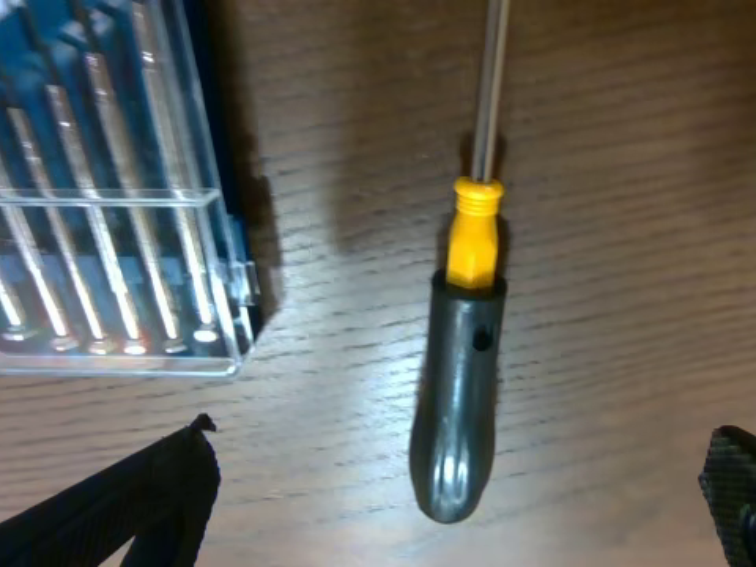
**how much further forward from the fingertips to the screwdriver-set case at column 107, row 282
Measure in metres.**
Approximately 0.039m.

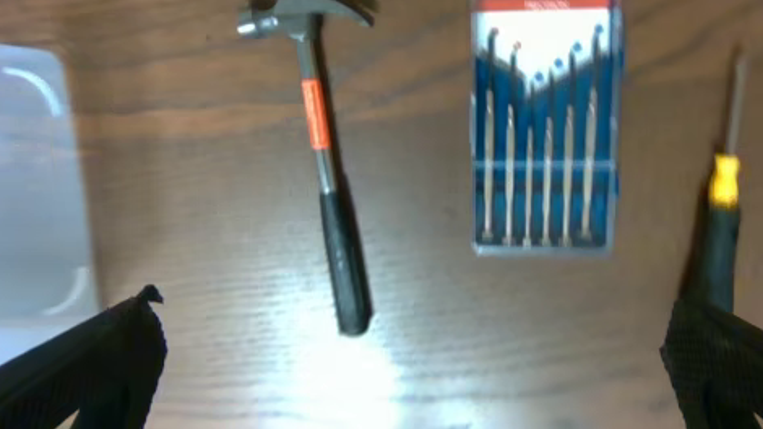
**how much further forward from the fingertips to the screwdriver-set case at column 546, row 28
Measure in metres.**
Approximately 0.189m.

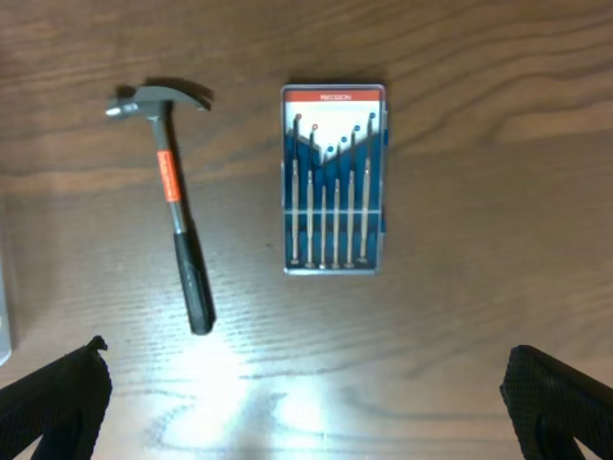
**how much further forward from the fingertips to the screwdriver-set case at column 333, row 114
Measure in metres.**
Approximately 0.220m.

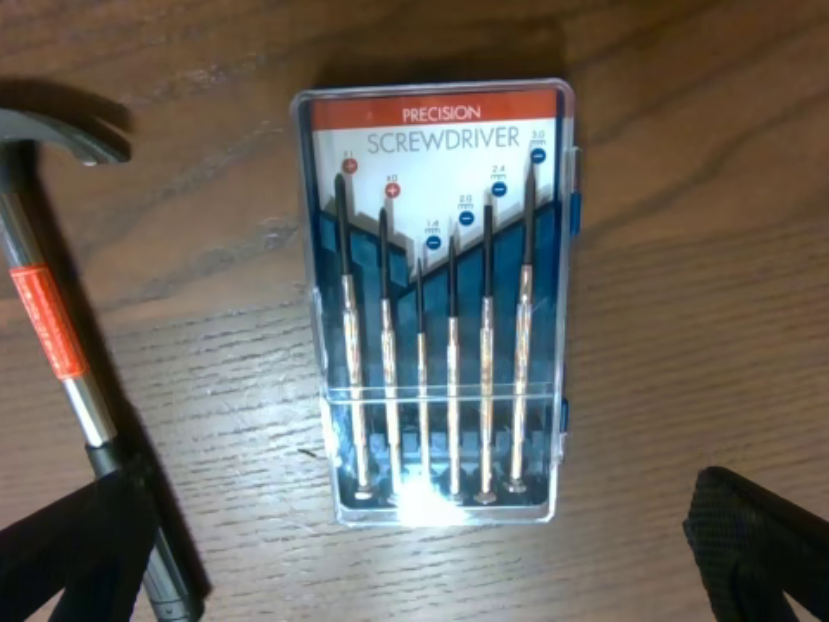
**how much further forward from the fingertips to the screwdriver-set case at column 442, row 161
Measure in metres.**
Approximately 0.082m.

